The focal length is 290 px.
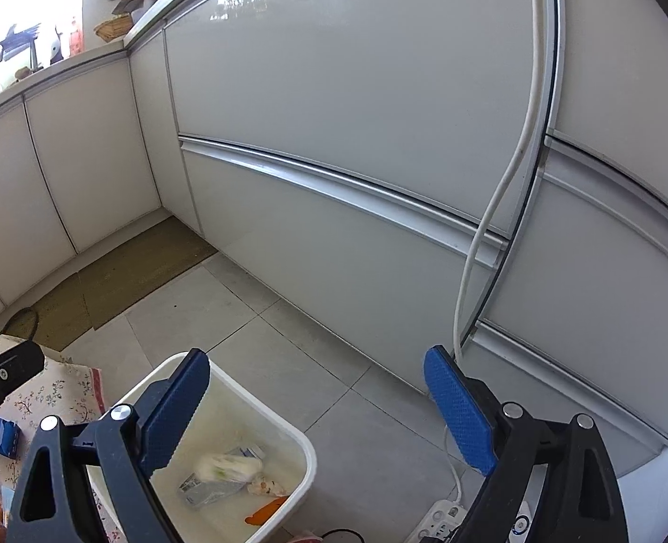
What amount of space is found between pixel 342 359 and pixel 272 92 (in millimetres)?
528

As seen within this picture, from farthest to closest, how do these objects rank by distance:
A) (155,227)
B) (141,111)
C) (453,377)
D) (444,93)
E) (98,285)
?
1. (155,227)
2. (98,285)
3. (141,111)
4. (444,93)
5. (453,377)

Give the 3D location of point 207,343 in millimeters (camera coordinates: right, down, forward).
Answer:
(-301, 173, 634)

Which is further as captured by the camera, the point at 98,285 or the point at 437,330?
the point at 98,285

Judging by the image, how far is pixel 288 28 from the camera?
259 millimetres

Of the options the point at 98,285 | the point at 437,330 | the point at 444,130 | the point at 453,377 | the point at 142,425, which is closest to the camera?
the point at 142,425

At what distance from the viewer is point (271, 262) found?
583mm

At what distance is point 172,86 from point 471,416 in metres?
0.765

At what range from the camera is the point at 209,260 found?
0.861 m

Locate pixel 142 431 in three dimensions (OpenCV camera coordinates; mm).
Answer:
(-51, 44, 57)

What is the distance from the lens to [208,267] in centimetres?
84.0

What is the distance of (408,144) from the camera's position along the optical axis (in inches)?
10.35

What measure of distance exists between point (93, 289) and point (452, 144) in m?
1.079

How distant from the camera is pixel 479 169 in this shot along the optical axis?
22.7 centimetres

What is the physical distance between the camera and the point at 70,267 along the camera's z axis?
2.505 ft

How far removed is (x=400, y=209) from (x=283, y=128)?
19.8 cm

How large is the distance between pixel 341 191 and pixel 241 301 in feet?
1.620

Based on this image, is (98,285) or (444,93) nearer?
(444,93)

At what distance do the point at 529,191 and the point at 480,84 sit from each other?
99 mm

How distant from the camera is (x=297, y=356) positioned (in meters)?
0.620

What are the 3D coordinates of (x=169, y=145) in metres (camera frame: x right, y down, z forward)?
(-0.455, -0.355, 0.663)

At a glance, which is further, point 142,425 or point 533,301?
point 533,301

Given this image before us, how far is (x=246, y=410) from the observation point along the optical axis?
0.308m
